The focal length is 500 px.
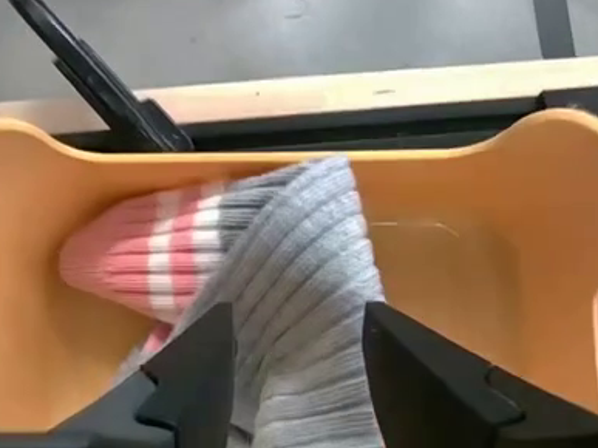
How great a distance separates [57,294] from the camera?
0.19 meters

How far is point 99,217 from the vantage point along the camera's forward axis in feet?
0.60

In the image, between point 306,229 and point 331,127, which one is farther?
point 331,127

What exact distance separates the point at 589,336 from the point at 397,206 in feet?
0.24

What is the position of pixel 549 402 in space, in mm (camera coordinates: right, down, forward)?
(32, 23, 65)

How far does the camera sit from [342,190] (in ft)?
0.48

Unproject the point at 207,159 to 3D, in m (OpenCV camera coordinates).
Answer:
(-0.029, -0.020, 0.158)

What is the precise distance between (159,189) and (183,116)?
0.05 metres

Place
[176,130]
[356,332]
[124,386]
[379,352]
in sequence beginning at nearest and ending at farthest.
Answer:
[124,386] → [379,352] → [356,332] → [176,130]

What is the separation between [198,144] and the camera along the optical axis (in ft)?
0.67

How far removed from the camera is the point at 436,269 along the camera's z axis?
199 mm

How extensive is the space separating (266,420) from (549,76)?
0.576 ft

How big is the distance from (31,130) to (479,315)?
0.556 ft

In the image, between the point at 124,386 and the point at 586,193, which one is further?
the point at 586,193

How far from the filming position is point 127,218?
17.6cm

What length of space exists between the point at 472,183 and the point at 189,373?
0.13 m

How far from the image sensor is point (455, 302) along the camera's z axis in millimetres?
197

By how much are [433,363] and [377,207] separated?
0.397 feet

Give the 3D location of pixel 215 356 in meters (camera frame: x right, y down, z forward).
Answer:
(-0.013, 0.021, 0.078)

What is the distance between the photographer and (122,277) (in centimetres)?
17.0

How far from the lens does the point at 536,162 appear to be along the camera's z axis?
0.15 m

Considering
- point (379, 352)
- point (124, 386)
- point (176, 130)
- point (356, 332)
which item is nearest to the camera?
point (124, 386)
